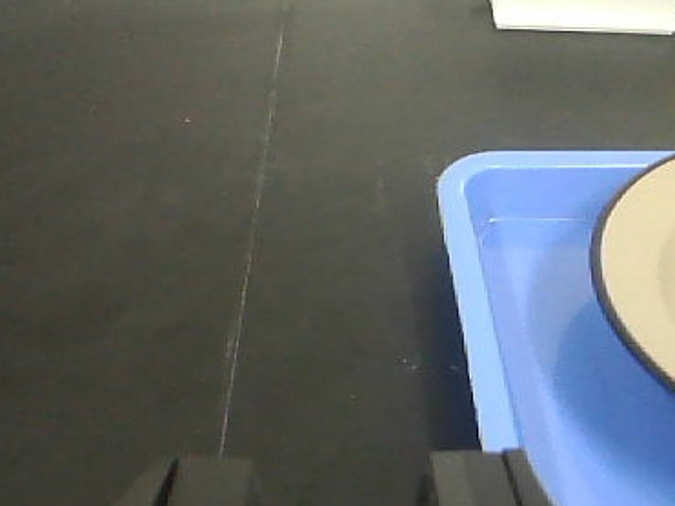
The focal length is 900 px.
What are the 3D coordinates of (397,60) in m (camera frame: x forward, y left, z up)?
(0.624, -0.041, 0.132)

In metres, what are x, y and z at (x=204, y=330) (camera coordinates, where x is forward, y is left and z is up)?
(0.425, 0.063, -0.037)

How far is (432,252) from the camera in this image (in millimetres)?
471

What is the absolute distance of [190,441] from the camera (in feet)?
1.23

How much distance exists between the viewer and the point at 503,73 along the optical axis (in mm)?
614

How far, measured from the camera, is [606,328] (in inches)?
17.13

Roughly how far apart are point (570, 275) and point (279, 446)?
7.13 inches

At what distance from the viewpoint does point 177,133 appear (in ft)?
1.80

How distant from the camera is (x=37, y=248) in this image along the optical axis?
46.5 centimetres

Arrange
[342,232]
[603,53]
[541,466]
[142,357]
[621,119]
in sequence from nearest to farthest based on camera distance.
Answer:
[541,466]
[142,357]
[342,232]
[621,119]
[603,53]

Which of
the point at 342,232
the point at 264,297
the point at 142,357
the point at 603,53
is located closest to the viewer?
the point at 142,357

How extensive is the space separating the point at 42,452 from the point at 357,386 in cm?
13.5

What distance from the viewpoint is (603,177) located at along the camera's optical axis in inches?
19.12

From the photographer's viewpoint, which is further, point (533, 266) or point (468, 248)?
point (533, 266)

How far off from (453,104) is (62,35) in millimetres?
276

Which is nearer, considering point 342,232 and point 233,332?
point 233,332

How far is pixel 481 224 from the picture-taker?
0.48 metres

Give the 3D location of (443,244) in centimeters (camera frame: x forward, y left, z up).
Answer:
(47.7, -5.6, 0.4)

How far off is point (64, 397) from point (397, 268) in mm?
174

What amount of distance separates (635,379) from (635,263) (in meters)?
0.05

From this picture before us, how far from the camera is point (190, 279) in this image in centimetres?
45.1

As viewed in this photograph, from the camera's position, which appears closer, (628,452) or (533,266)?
(628,452)

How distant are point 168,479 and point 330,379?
0.30m
